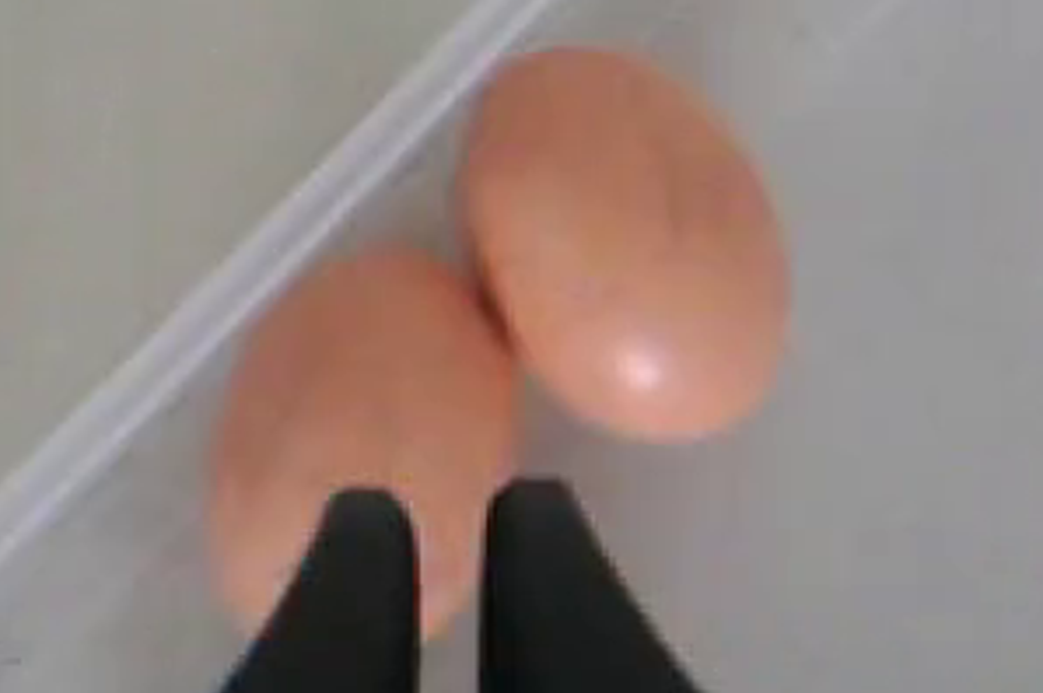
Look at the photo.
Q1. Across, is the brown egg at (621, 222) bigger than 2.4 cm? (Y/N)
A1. Y.

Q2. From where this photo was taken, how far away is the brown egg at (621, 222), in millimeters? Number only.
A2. 233

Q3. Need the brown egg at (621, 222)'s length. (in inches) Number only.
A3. 2.3

